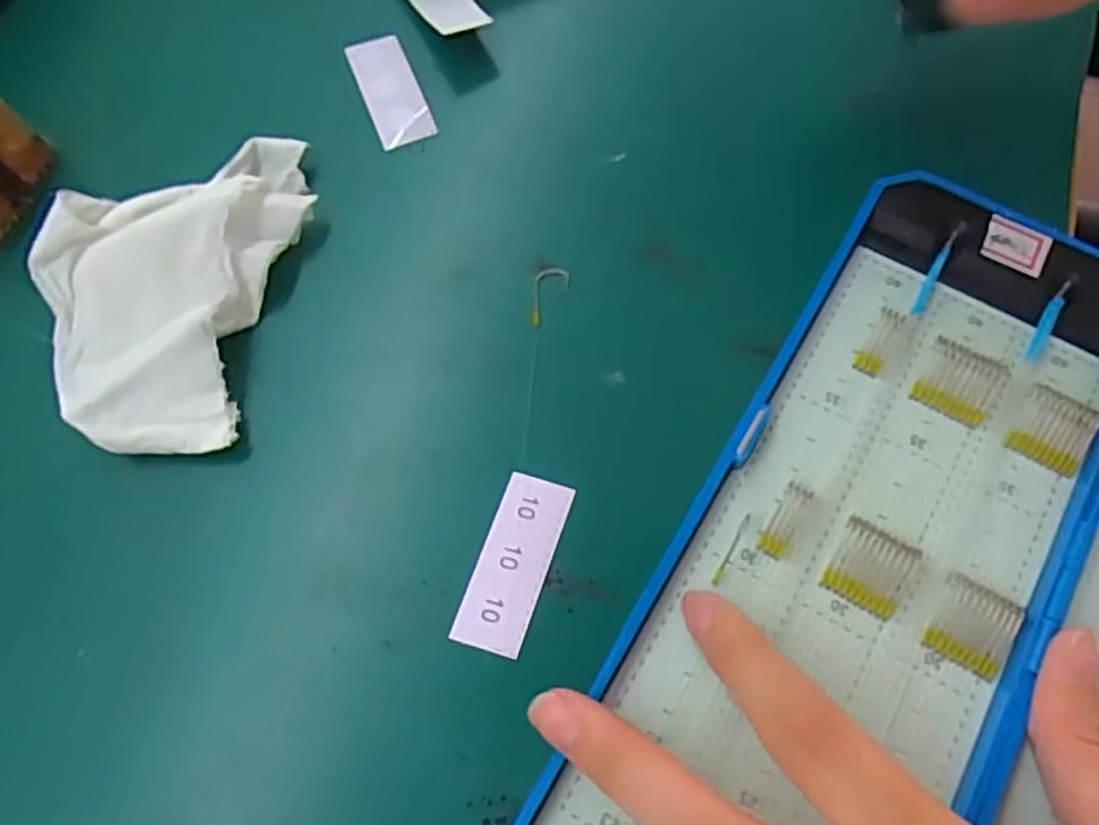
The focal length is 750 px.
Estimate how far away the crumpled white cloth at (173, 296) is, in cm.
21.6
